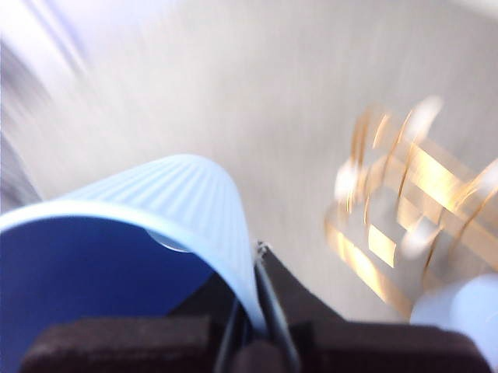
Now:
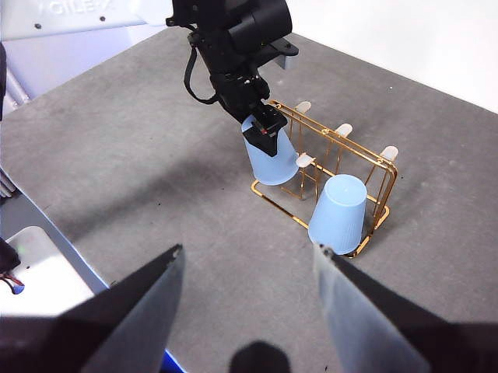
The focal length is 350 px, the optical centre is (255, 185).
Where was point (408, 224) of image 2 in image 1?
out of view
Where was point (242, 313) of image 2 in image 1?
out of view
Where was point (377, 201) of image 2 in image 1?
out of view
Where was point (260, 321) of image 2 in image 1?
out of view
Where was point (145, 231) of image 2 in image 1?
hidden
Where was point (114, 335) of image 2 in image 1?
on the gripper
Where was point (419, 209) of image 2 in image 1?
out of view
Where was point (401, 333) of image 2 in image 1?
on the gripper
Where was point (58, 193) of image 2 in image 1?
hidden
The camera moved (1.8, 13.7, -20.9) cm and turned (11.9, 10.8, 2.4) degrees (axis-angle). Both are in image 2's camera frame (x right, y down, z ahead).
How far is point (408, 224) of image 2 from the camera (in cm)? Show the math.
In image 1: out of view, so can't triangulate
Estimated depth ≈ 60.4 cm
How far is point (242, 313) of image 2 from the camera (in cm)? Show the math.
In image 1: out of view, so can't triangulate
Estimated depth ≈ 52.5 cm
